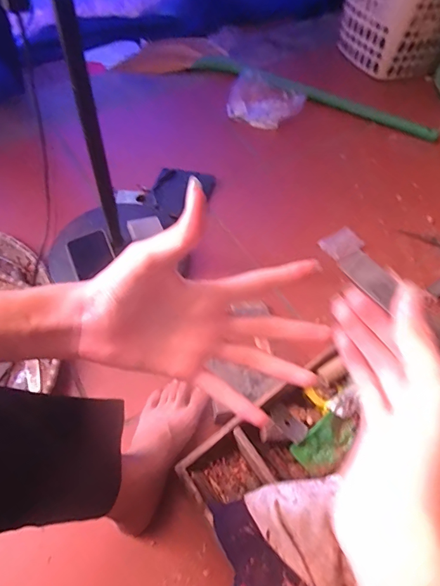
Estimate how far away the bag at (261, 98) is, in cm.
111.8
